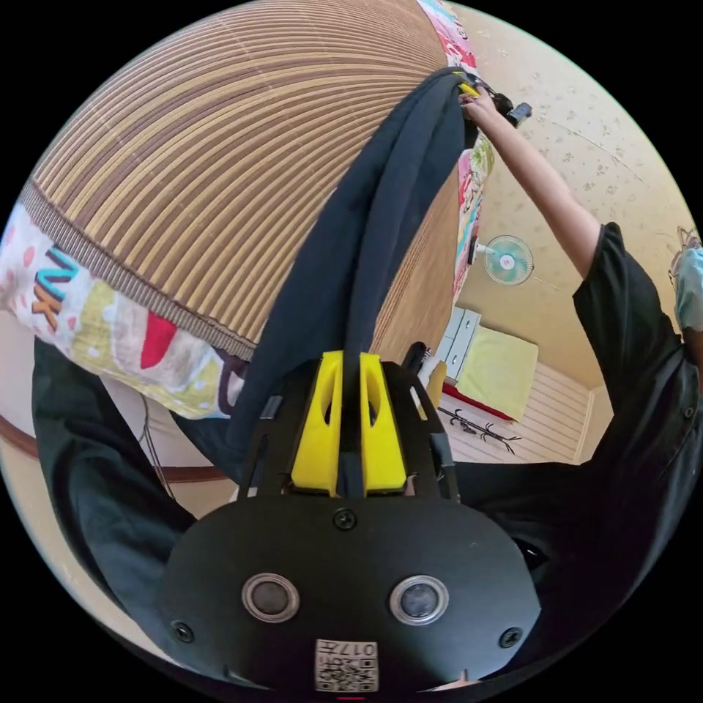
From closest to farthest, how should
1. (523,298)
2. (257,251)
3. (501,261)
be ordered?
(257,251) → (501,261) → (523,298)

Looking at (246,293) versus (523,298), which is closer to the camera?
(246,293)

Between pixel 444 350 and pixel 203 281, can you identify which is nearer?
pixel 203 281

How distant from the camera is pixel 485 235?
137.2 centimetres

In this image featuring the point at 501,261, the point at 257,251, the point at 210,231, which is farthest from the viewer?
the point at 501,261

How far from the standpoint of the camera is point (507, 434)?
2.183 meters

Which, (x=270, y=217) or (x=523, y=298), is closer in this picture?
(x=270, y=217)

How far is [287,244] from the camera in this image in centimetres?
17.8

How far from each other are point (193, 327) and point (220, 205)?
98 millimetres

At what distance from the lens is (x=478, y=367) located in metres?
2.292

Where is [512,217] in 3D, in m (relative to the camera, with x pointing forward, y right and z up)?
(1.073, 1.198, 1.087)

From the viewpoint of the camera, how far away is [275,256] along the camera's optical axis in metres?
0.174

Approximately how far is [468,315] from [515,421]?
151.5 centimetres

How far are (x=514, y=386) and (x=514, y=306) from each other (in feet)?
3.204

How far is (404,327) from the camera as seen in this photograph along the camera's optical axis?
1.901 ft

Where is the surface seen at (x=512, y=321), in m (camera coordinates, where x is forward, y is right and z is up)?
(2.085, 1.938, 0.477)

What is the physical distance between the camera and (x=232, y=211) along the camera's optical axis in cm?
11.9

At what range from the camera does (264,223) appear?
148 millimetres

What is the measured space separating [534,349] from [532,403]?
2.385 ft

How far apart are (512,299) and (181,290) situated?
2.584 meters

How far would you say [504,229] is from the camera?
1204mm

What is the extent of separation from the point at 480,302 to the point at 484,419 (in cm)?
147.1

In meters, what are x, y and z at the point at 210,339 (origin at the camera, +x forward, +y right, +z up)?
(0.151, -0.125, 0.017)
